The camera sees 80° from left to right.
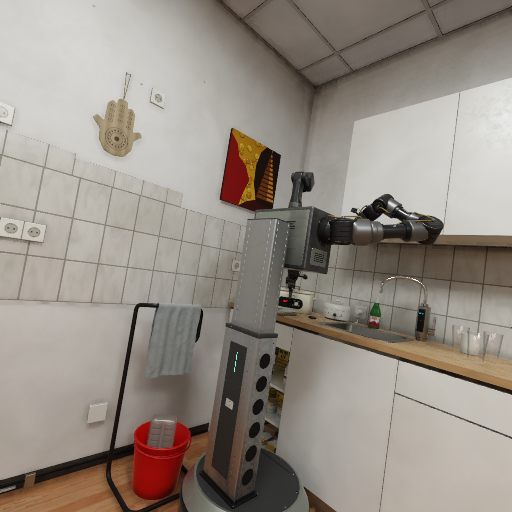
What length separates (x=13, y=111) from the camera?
1.295 meters

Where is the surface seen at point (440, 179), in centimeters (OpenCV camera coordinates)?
(93.8, -38.9, 155.3)

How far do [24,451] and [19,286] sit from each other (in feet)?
2.523

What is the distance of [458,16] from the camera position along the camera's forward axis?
1809 mm

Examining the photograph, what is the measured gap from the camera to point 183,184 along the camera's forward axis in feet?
6.146

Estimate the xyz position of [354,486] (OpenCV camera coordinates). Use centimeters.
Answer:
(44.4, 103.9, 137.5)

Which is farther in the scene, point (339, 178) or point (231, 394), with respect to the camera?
point (339, 178)

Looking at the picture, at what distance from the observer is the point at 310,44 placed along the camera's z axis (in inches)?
86.52

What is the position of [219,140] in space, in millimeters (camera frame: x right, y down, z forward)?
(-243, -769, 2034)

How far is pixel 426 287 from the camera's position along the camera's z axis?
1.810m

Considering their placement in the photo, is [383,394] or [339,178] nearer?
[383,394]

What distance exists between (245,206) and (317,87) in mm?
1351

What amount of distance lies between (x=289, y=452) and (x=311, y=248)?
115.4cm

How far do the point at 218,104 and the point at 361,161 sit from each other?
0.997 meters

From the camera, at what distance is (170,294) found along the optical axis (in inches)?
73.00

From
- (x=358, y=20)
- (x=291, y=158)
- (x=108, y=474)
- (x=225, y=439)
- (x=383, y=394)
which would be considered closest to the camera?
(x=225, y=439)

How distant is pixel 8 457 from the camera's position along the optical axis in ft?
4.488

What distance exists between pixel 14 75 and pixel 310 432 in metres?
2.143

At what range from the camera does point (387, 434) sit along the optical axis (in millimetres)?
1309

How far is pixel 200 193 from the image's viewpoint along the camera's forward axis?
6.431 feet

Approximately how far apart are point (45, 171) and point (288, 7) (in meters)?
1.743

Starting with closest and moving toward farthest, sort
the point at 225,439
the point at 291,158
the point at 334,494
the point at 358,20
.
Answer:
1. the point at 225,439
2. the point at 334,494
3. the point at 358,20
4. the point at 291,158

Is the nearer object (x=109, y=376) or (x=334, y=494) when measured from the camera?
(x=334, y=494)
